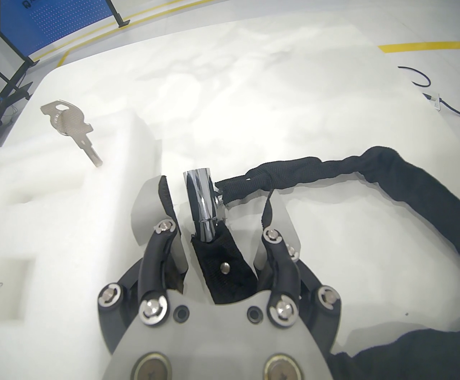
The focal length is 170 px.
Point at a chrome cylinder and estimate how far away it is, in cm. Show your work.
Position in the image: (201, 202)
Edges: (196, 169), (211, 241)
Apparent span = sqrt((211 - 196)^2 + (241 - 169)^2) = 74 px
Physical span: about 4.7 cm
Distance = focal length * physical span / apparent span = 170 * 4.7 / 74 = 10.8 cm
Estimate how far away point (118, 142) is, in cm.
15.5
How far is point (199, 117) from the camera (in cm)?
20.5
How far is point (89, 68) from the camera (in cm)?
30.4
